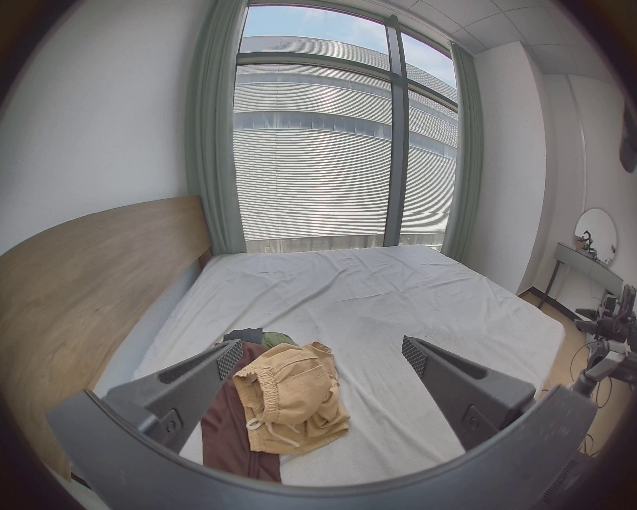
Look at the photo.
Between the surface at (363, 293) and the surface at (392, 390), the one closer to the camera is the surface at (392, 390).
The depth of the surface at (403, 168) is 1333 millimetres.
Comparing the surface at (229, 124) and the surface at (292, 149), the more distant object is the surface at (292, 149).
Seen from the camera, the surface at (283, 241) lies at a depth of 1456 millimetres.
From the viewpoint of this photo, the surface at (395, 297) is 789 millimetres away.
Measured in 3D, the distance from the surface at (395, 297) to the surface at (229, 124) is 1481 millimetres.
